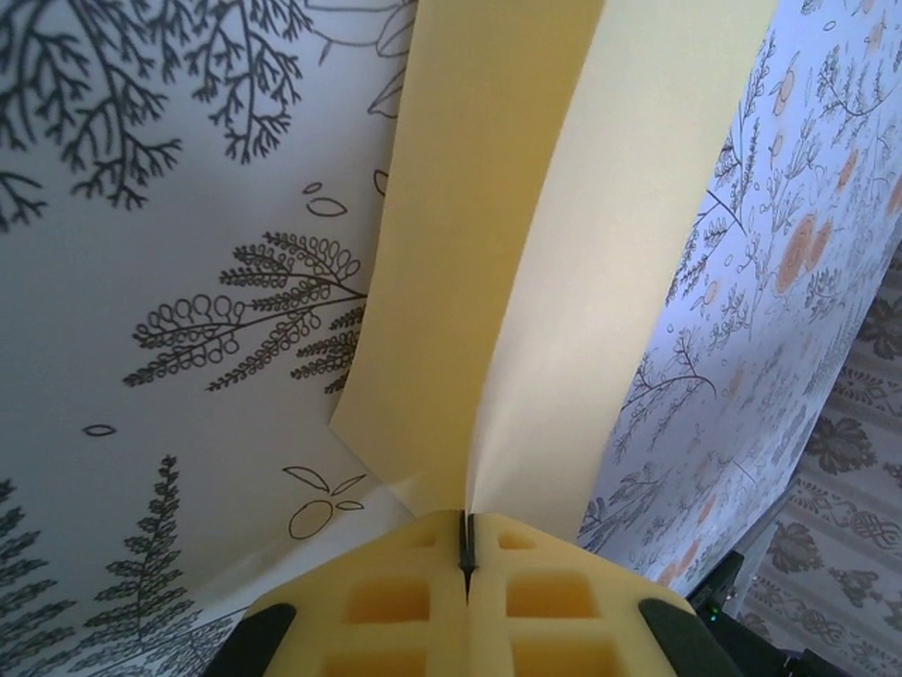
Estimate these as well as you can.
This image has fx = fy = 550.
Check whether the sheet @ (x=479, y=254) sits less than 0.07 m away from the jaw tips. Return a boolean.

true

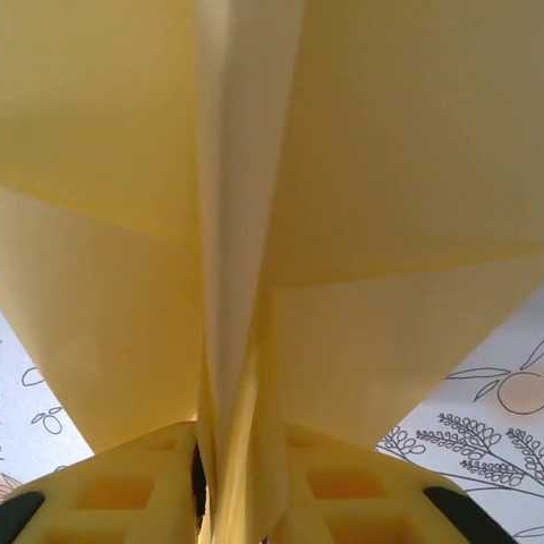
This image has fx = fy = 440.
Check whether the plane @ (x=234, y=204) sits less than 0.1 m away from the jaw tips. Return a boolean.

true

